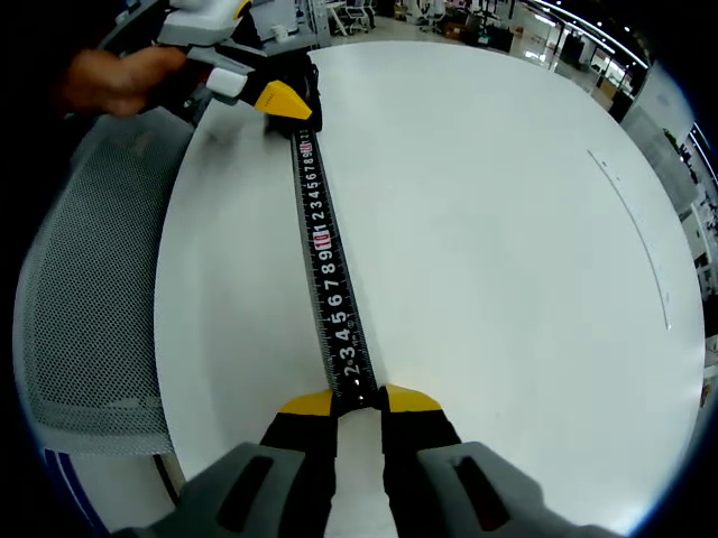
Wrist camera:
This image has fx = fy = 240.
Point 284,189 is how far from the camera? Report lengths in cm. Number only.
18.2

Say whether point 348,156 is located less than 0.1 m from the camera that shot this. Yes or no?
No.

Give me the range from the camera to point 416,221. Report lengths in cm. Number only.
16.5

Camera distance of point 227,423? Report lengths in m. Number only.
0.123

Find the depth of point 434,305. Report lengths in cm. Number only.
14.4

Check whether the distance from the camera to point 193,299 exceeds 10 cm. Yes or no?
Yes.

